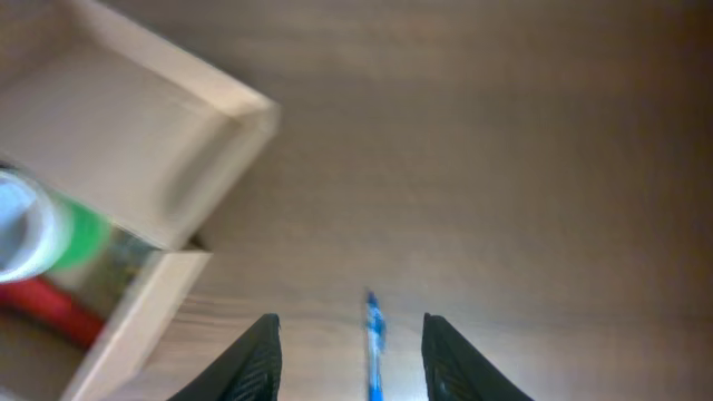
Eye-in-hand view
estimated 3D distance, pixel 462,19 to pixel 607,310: 361 millimetres
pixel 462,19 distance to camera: 418 millimetres
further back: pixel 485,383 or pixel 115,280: Pixel 115,280
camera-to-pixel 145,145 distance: 294 millimetres
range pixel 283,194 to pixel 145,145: 133 millimetres
